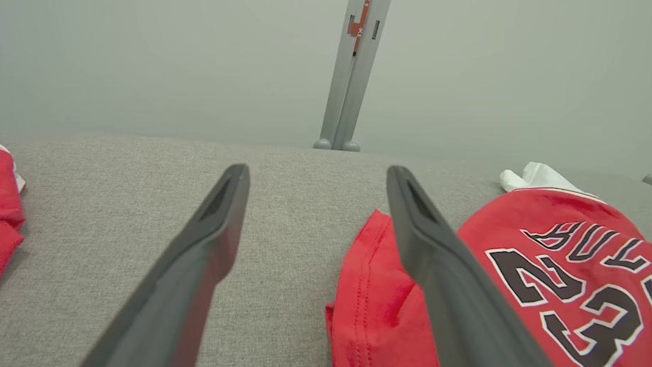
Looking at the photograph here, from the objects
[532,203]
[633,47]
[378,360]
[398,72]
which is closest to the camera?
[378,360]

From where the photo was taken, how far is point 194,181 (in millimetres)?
317

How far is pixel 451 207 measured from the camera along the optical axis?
1.203ft

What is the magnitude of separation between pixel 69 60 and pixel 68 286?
534 millimetres

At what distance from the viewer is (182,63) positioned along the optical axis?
601 mm

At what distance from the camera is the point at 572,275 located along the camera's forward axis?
28.0cm

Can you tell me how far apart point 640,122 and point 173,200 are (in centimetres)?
114.3

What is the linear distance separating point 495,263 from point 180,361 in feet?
0.786

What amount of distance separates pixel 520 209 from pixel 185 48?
22.28 inches

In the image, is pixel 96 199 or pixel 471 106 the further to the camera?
pixel 471 106

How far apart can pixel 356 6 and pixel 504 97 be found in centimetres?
40.5

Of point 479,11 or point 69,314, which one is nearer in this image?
point 69,314

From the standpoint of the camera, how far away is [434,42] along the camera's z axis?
67.9cm

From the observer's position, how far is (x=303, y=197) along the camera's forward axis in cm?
32.9

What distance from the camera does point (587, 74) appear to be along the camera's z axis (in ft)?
2.596

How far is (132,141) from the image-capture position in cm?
36.7

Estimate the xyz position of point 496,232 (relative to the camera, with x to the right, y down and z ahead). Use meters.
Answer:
(0.134, 0.038, 0.283)

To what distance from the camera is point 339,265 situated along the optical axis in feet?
0.873

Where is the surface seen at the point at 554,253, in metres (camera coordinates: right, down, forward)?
(0.191, 0.058, 0.302)

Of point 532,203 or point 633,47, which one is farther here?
point 633,47

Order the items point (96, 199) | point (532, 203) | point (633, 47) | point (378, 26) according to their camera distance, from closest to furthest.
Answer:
point (96, 199)
point (532, 203)
point (378, 26)
point (633, 47)

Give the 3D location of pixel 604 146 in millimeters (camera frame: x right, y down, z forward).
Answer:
(730, -98, 928)
